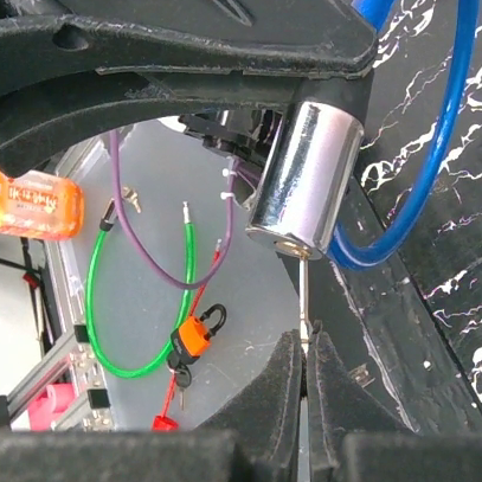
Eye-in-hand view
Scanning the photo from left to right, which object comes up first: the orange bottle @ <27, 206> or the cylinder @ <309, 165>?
The orange bottle
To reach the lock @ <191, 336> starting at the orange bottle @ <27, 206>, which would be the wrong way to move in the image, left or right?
Left
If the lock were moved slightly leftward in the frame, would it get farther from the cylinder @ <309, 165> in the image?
Yes
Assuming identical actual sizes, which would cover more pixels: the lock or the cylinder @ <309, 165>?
The cylinder
